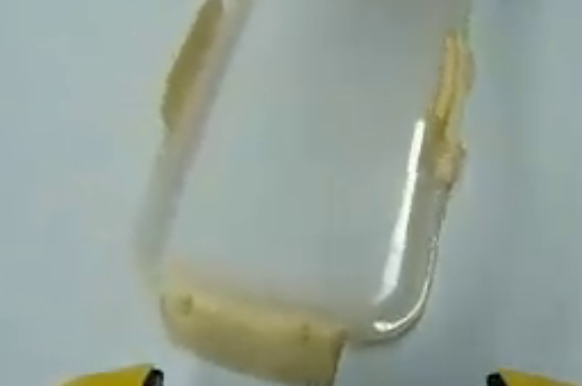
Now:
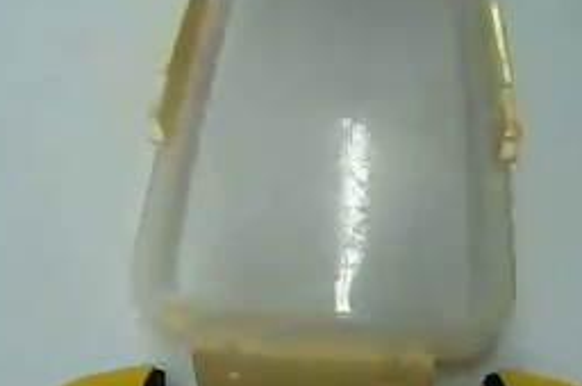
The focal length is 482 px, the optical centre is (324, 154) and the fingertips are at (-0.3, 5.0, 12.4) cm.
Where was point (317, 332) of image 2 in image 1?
[261, 299]
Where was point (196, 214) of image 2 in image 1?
[185, 198]
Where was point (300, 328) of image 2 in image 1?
[249, 294]
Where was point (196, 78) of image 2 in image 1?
[205, 84]
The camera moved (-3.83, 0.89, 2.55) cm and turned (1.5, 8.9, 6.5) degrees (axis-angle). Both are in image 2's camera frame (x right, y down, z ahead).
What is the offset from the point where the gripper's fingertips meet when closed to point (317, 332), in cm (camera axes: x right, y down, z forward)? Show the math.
Match in image 1: (261, 299)
Lens distortion: small
With the camera's turn undone = (261, 299) rotated by (-1.5, -8.9, -6.5) degrees = (200, 328)
Disparity in x = 200 - 317 = -117 px
Pixels from centre = 200 - 324 = -124 px
Depth = (focal length · move right - pixels from centre · move ahead) / disparity = (482 · (-3.83) - (-124) · 2.55) / (-117) = (-1846.06 - (-316.2)) / (-117) = -1529.86 / (-117) = 13.1 cm
Right of the camera ≈ -0.2 cm
Down from the camera ≈ 5.1 cm
Offset = (right, down, depth) - fingertips = (-0.2, 5.1, 13.1) - (-0.3, 5.0, 12.4) = (0.1, 0.1, 0.7) cm
Between the fingers? maybe
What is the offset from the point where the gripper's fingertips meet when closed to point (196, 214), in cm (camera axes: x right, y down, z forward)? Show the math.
Match in image 1: (185, 198)
Lens distortion: small
With the camera's turn undone = (185, 198) rotated by (-1.5, -8.9, -6.5) degrees = (106, 235)
Disparity in x = 106 - 196 = -90 px
Pixels from centre = 106 - 324 = -218 px
Depth = (focal length · move right - pixels from centre · move ahead) / disparity = (482 · (-3.83) - (-218) · 2.55) / (-90) = (-1846.06 - (-555.9)) / (-90) = -1290.16 / (-90) = 14.3 cm
Right of the camera = (x - centre x) · depth / focal length = (196 - 324) · 14.3 / 482 = -3.8 cm
Down from the camera = (y - centre y) · depth / focal length = (214 - 154) · 14.3 / 482 = 1.8 cm
Offset = (right, down, depth) - fingertips = (-3.8, 1.8, 14.3) - (-0.3, 5.0, 12.4) = (-3.5, -3.2, 1.9) cm
Between the fingers? no
